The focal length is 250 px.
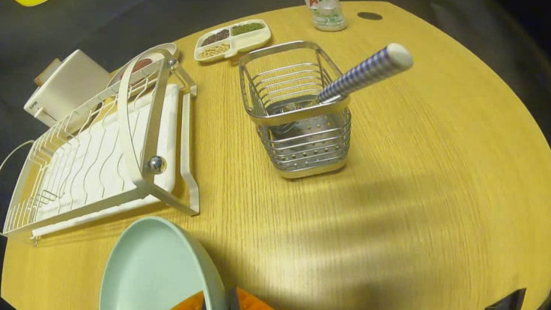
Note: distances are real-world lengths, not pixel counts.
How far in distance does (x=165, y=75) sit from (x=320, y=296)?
0.322m

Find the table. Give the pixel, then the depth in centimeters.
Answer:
(412, 217), 17.5 centimeters

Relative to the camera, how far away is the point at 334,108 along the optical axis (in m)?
0.145

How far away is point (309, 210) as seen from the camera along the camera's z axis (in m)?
0.204

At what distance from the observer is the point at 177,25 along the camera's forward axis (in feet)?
2.012

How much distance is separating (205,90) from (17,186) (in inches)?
16.64

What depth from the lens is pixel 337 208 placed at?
0.199 m

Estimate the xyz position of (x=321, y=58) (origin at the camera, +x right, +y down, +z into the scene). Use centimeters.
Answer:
(4.8, -10.8, 22.2)

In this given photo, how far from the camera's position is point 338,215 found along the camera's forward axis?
0.195m

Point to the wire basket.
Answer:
[299,120]

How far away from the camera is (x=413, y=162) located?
0.208 m

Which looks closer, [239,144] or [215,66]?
[239,144]

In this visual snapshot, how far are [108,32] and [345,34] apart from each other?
2.161 feet

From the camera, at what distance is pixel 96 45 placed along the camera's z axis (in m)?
0.560

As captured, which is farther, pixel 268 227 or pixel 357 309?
pixel 268 227

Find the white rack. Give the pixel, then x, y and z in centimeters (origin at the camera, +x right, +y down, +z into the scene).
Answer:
(95, 158), at (-29.7, -0.6, 33.6)

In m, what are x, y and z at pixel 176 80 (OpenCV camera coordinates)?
(-0.168, -0.163, 0.405)

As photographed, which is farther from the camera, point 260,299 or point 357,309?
point 260,299

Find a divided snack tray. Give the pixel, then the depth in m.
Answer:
[232, 40], 0.437 m

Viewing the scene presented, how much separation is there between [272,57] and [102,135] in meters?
0.337

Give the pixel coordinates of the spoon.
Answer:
(363, 73)

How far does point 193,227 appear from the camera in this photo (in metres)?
0.222
